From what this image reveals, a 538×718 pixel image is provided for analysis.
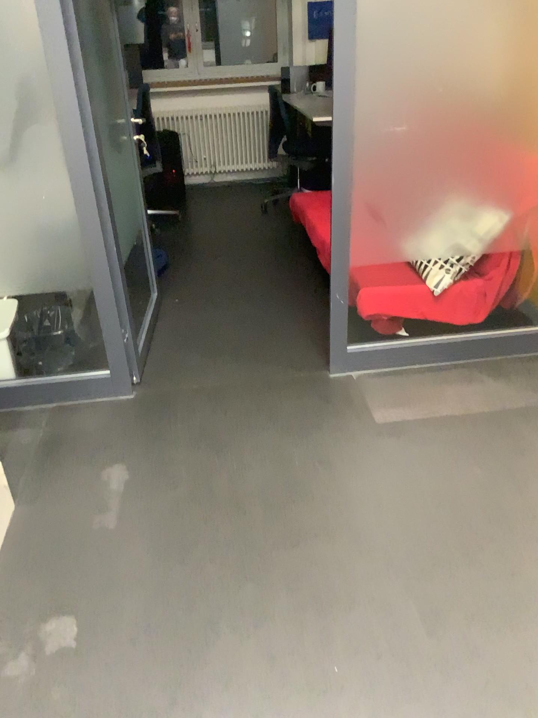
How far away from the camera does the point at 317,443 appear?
2.30m

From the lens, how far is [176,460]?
2.25 meters

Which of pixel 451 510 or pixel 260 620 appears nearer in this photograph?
pixel 260 620

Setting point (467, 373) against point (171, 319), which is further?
point (171, 319)

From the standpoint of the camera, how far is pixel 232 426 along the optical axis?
95.7 inches

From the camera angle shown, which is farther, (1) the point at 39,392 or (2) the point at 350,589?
(1) the point at 39,392

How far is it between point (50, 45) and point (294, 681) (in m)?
2.06

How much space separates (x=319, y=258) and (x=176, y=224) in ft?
5.99

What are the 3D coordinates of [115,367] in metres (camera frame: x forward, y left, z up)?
(2.54, 0.65, -0.07)

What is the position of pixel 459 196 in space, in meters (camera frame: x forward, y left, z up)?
(2.41, -0.78, 0.63)

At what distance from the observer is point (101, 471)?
2.20 metres

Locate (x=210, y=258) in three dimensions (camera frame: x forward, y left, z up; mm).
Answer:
(4219, 409, 660)

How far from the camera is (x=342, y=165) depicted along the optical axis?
7.64 ft

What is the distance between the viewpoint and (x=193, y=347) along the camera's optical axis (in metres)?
3.03

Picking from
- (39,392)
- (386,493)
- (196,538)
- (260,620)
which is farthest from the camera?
(39,392)

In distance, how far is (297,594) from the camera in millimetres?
1690

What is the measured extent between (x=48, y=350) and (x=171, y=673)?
1556 millimetres

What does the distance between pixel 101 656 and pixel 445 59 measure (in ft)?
7.30

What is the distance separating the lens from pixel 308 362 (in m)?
2.85

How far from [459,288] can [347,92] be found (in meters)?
1.01

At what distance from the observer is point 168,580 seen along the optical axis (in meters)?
1.75

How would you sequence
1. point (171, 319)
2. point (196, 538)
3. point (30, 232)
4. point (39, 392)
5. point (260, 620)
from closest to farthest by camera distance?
point (260, 620) < point (196, 538) < point (30, 232) < point (39, 392) < point (171, 319)

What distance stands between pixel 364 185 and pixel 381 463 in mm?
1076
